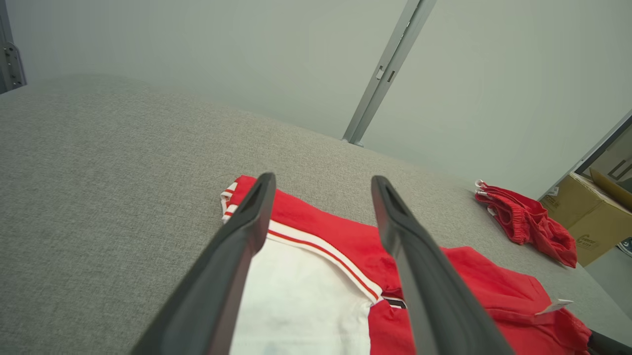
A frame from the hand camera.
Q1. the depth at the cardboard box @ (578, 203)?
A. 483 millimetres B. 1668 millimetres C. 898 millimetres
A1. C.

Q2. How wide do my fingers need to spread to hold the red garment @ (521, 215)?
A. 77 millimetres B. 169 millimetres
A2. A.

